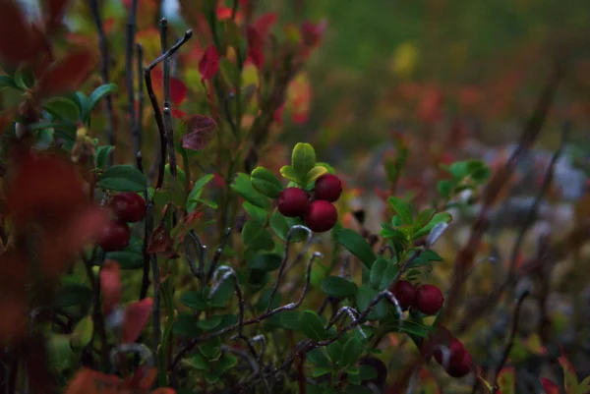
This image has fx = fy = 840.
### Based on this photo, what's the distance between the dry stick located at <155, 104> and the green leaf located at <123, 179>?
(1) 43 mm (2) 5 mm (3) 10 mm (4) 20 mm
4

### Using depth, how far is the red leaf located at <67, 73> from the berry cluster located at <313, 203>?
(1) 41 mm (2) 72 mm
2

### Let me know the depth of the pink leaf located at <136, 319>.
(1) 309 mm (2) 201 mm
2

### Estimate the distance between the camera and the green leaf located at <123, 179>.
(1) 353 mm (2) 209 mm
2

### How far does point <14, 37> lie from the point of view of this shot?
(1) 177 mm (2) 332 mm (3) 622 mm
1

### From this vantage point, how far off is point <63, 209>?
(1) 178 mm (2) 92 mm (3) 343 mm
1

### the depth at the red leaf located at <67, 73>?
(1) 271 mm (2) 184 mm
2

